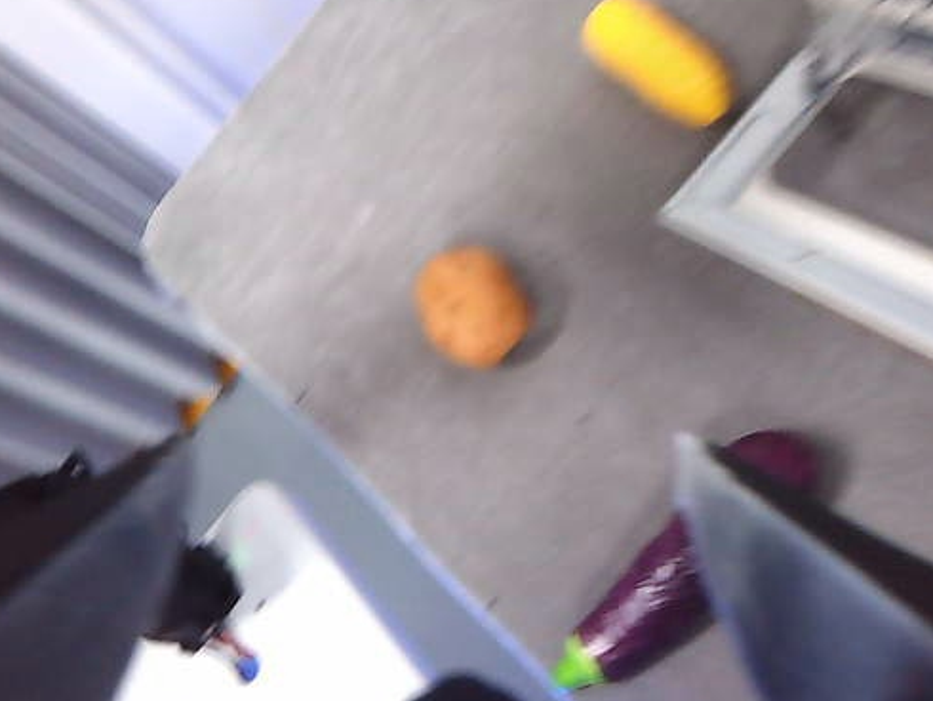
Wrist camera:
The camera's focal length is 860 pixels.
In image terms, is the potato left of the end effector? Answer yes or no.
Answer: no
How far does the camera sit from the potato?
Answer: approx. 51.3 centimetres
